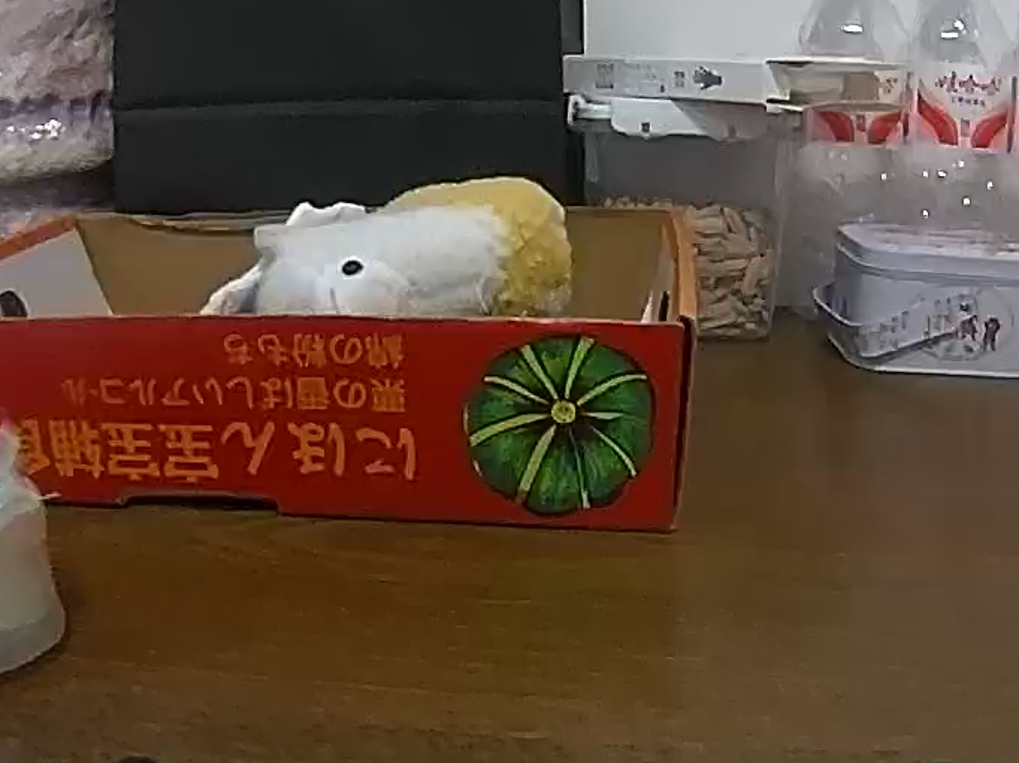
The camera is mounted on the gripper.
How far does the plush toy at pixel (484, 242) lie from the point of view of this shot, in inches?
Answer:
Roughly 14.7 inches.
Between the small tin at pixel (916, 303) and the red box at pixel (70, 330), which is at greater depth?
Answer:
The small tin.
